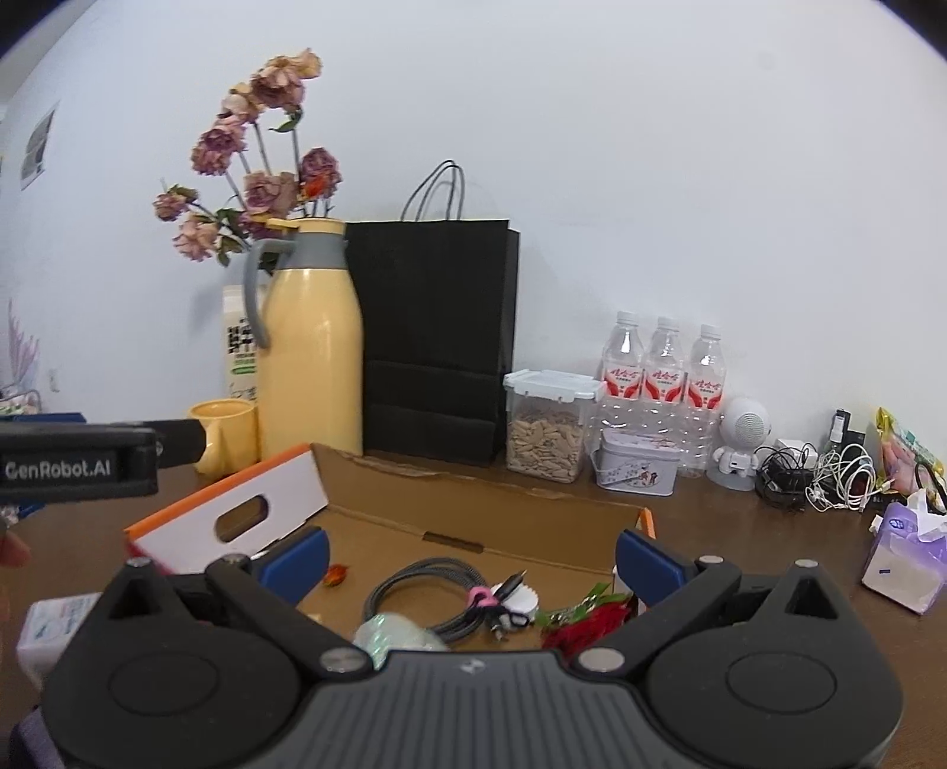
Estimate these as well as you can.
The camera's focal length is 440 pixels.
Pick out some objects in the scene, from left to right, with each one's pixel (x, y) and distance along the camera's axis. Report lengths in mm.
- dried pink flower: [168, 206]; 537 mm
- dried pink flower: [196, 239]; 500 mm
- dried pink flower: [226, 134]; 415 mm
- yellow mug: [230, 425]; 482 mm
- dried pink flower: [240, 102]; 436 mm
- dried pink flower: [276, 196]; 486 mm
- dried pink flower: [278, 84]; 343 mm
- yellow thermos jug: [307, 332]; 475 mm
- dried pink flower: [320, 174]; 451 mm
- open cardboard box: [379, 517]; 425 mm
- black paper bag: [437, 299]; 572 mm
- coiled gray cable: [457, 571]; 321 mm
- clear plastic food container: [549, 412]; 549 mm
- clear plastic water bottle: [623, 352]; 609 mm
- clear plastic water bottle: [664, 373]; 587 mm
- clear plastic water bottle: [706, 369]; 572 mm
- coiled white cable: [842, 469]; 509 mm

